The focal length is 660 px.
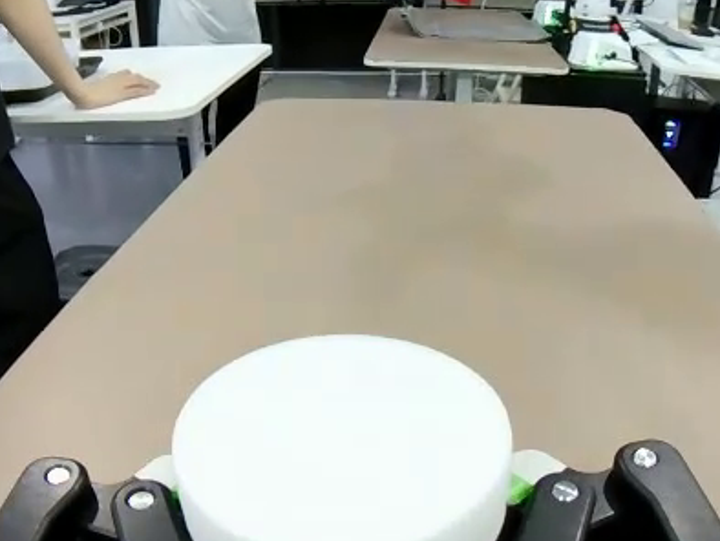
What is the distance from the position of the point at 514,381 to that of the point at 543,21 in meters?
2.382

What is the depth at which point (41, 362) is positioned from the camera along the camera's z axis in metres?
0.442

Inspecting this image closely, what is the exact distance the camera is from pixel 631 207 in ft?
2.188

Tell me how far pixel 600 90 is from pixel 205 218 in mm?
1583

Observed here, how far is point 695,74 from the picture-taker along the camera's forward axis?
1.715m

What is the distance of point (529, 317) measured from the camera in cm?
49.5

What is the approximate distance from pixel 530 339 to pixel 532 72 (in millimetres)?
1494

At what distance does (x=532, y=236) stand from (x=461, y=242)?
0.070m

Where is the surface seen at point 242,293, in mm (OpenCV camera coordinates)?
(-96, 19, 530)

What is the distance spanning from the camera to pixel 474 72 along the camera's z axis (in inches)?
70.97

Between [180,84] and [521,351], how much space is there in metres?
0.974

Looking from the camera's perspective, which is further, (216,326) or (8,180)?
(8,180)

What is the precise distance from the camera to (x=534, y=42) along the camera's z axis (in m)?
2.093

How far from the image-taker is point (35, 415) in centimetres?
39.0

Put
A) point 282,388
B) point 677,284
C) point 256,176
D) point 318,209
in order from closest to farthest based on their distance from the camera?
1. point 282,388
2. point 677,284
3. point 318,209
4. point 256,176

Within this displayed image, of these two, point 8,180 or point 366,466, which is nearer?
point 366,466

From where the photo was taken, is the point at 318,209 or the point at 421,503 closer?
the point at 421,503

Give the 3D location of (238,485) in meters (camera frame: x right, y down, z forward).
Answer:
(-0.017, 0.031, 0.092)

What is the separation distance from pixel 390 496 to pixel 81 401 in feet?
1.225

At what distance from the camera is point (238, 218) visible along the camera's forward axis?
2.162 feet

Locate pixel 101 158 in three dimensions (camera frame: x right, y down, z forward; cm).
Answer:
(-157.9, -67.2, 377.6)

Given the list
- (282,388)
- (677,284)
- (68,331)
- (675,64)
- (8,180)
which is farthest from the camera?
(675,64)

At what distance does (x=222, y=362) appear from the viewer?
0.447 m
